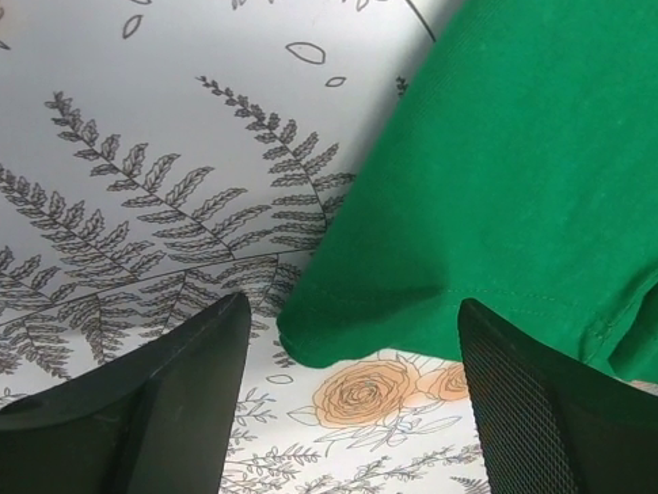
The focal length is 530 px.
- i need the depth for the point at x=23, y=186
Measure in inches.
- Depth: 4.5 inches.
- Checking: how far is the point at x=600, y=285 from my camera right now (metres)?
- Around 0.183 metres.
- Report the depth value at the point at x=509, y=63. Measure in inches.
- The depth is 4.6 inches.
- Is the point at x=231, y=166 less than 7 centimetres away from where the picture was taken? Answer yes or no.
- No.
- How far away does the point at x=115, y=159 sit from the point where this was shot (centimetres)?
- 11.6 centimetres.
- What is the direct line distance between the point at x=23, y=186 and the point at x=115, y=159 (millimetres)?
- Somewhere around 20 millimetres.
